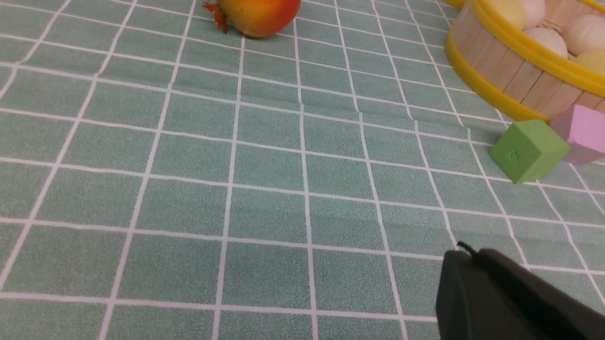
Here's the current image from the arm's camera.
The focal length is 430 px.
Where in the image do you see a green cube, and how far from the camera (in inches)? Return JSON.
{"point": [528, 150], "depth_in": 11.9}
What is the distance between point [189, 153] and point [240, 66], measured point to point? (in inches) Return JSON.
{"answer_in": 4.1}
